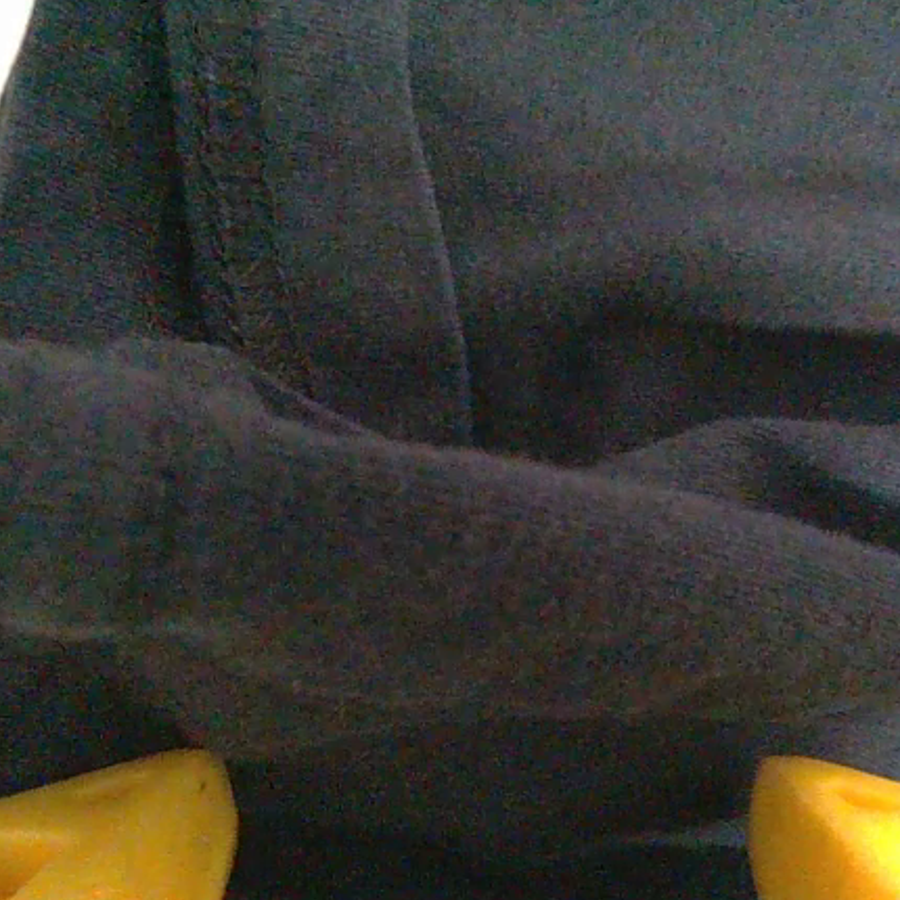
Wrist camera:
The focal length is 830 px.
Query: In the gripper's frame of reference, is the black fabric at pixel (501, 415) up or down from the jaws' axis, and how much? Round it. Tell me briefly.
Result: Go 4 cm up.
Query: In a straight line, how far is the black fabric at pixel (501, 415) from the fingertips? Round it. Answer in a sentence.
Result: The distance from the fingertips to the black fabric at pixel (501, 415) is 4 cm.
